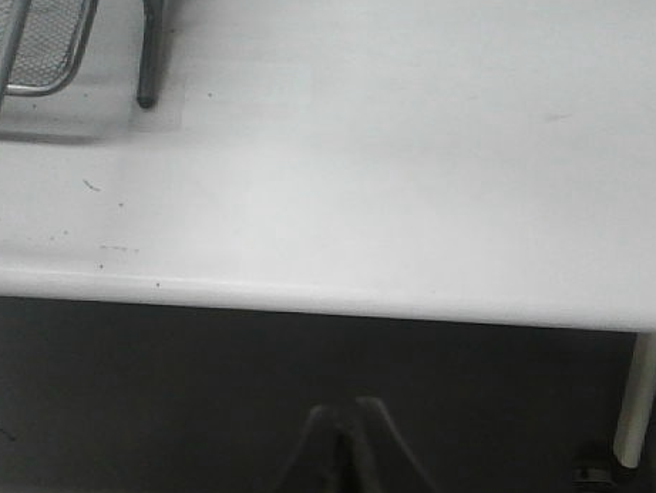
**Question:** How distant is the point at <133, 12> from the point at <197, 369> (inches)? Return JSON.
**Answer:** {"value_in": 27.3}

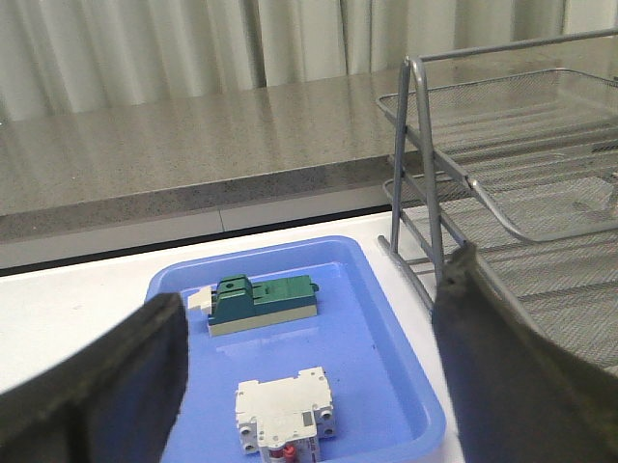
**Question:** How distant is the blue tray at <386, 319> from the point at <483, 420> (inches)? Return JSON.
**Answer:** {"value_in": 15.1}

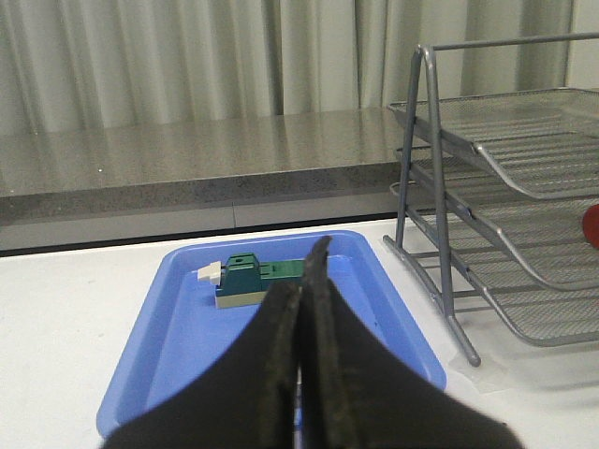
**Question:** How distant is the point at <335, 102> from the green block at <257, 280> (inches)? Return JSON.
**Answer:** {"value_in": 34.0}

